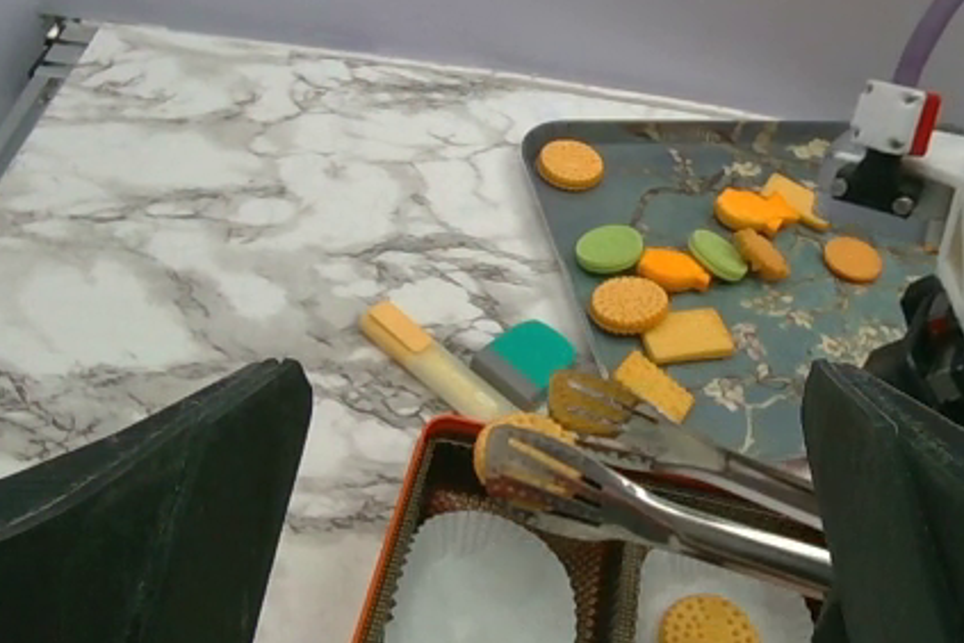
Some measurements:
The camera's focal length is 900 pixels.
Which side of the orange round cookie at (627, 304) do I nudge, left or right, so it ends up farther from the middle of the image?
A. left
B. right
A
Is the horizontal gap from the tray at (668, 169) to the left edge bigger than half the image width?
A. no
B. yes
B
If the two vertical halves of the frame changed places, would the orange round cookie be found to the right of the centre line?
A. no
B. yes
A
